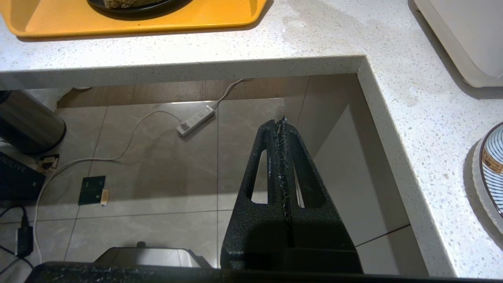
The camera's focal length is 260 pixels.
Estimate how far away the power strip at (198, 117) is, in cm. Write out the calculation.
Physical size ~ 21.3 cm
Endpoints: (178, 133), (211, 108)
Size in pixels = sqrt((211 - 178)**2 + (133 - 108)**2) = 41 px
Distance = focal length * physical size / size in pixels = 260 * 21.3 / 41 = 135.1 cm
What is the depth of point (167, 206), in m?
1.099
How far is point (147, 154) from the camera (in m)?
1.224
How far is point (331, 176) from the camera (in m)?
0.616
